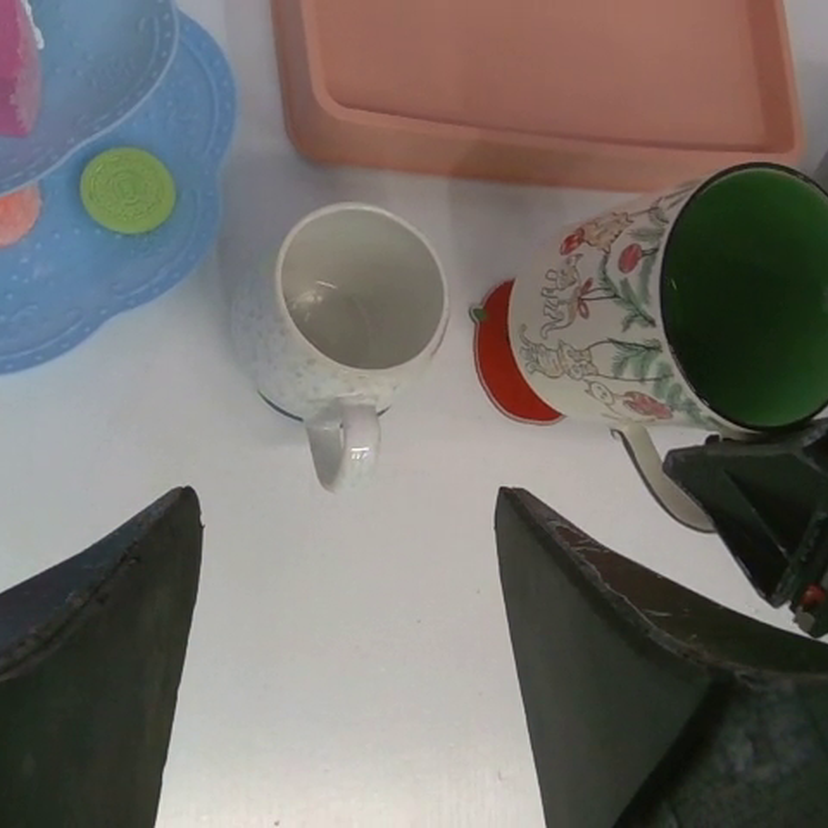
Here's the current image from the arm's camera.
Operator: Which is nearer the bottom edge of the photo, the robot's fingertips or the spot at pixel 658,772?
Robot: The spot at pixel 658,772 is closer to the bottom edge than the robot's fingertips.
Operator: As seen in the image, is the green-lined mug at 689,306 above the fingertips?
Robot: Yes.
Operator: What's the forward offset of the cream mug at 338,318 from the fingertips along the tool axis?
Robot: That'd be 20.8 cm.
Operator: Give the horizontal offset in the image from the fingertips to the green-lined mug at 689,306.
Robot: 15.3 cm right to line up with the green-lined mug at 689,306.
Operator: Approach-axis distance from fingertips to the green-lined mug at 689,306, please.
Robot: About 17.0 cm along the axis.
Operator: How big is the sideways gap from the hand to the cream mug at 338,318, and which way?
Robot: For the cream mug at 338,318: 0.7 cm left.
